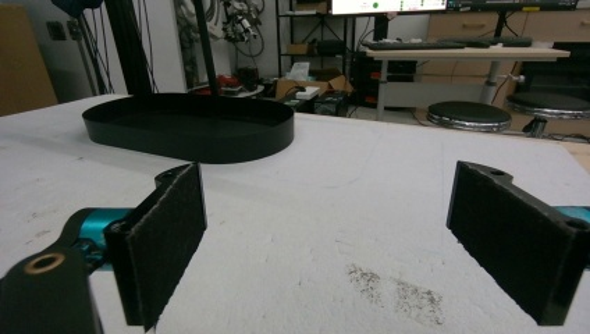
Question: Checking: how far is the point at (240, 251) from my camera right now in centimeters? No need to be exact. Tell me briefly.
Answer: About 19 cm.

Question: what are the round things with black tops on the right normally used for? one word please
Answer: sitting

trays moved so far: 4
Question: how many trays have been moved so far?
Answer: 4 trays

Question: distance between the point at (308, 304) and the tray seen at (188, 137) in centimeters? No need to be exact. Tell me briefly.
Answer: Close to 21 cm.

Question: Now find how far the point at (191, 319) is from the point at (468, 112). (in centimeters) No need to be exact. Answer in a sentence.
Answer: My estimate is 134 cm.

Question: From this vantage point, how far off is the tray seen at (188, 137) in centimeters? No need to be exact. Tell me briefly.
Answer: About 31 cm.

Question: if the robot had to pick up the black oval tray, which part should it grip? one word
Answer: rim

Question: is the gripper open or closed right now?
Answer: the gripper is open, with a wide gap between its jaws.

